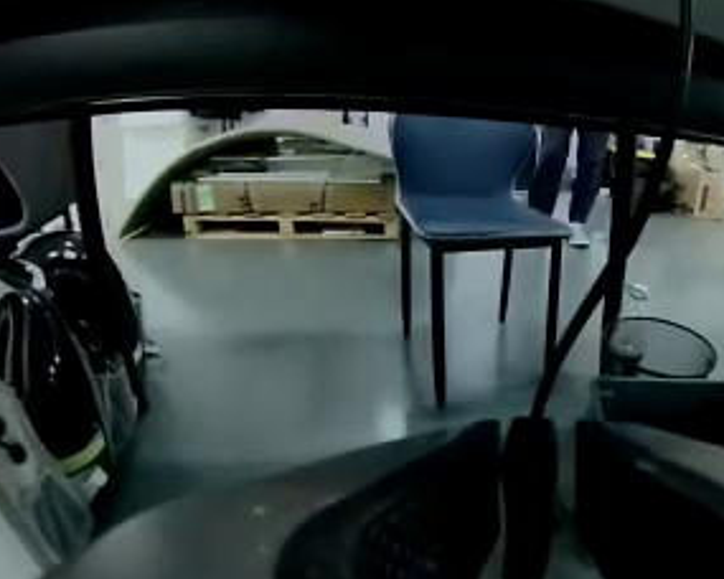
- nearer to lens (the point at (359, 265) / the point at (260, 455)): point at (260, 455)
- distance camera to the point at (506, 158) (meters): 1.042
- farthest of the point at (217, 57) and the point at (273, 333): point at (273, 333)
